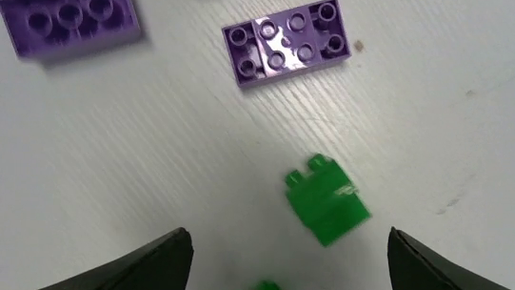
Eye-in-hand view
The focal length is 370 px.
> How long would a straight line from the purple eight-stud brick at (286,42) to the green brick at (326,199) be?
3 inches
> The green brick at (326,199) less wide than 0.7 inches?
Nope
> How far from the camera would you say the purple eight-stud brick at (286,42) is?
8 inches
